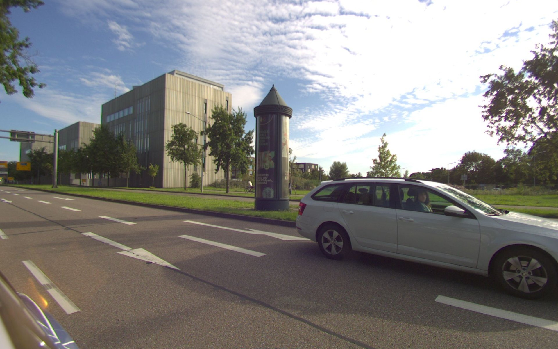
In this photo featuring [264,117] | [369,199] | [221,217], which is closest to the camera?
[369,199]

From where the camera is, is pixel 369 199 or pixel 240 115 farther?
pixel 240 115

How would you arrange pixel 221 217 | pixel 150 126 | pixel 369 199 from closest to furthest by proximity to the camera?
pixel 369 199, pixel 221 217, pixel 150 126

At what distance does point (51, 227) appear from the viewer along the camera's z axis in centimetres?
894

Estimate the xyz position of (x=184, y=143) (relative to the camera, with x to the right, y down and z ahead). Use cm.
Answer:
(-1259, -411, 4043)

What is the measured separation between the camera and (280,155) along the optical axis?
12.0 meters

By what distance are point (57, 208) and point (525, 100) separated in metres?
26.3

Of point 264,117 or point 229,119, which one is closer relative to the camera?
point 264,117

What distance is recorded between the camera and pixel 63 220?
10680 mm

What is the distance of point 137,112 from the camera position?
6977 cm

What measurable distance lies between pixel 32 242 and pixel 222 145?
1084 inches

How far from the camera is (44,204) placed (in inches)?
688

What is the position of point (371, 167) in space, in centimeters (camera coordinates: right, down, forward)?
(762, -48, 2280)

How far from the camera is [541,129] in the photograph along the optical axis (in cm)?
1656

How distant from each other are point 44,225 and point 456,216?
37.2 feet

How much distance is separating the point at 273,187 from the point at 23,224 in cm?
873

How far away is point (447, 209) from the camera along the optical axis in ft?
13.3

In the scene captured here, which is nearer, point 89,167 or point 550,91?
point 550,91

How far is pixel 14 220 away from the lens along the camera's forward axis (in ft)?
35.4

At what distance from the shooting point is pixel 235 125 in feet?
120

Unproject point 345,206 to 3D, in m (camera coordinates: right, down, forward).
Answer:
(1.26, 0.58, 5.16)

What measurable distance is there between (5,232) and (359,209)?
9705 mm

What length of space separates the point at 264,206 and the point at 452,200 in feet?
27.5
